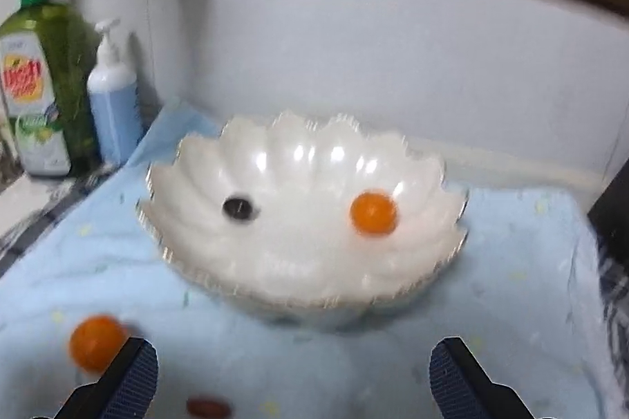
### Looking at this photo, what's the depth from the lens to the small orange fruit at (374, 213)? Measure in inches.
15.2in

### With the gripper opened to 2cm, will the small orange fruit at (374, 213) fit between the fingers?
no

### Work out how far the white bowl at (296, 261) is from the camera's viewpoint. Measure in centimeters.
37.6cm

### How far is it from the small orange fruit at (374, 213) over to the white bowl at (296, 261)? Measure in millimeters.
83mm

